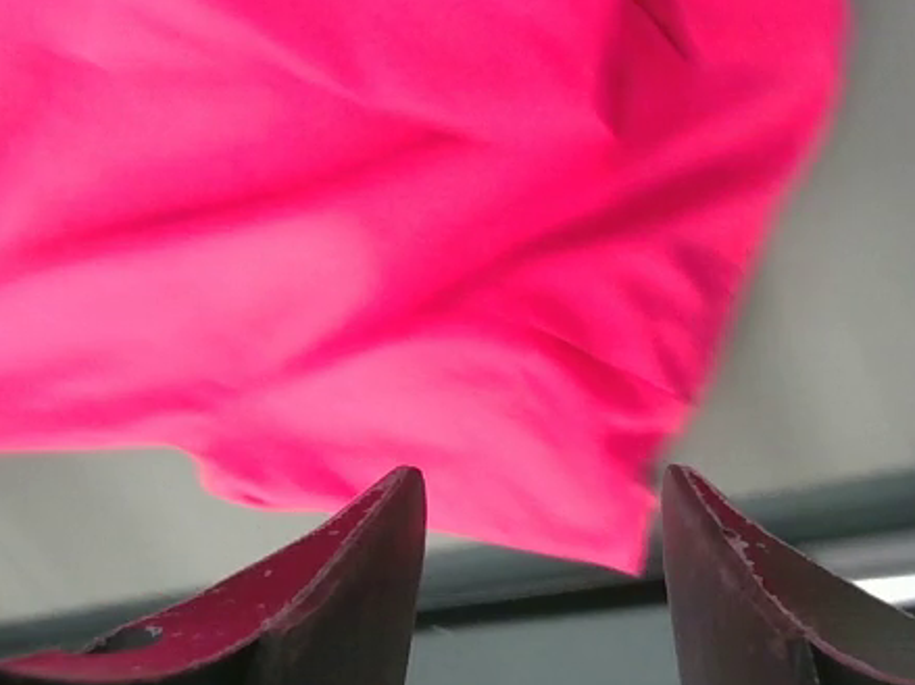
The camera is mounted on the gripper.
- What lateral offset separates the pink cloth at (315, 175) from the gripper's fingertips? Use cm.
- Something like 6.7cm left.
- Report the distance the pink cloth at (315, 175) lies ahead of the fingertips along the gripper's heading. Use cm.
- 11.2cm along the approach axis.
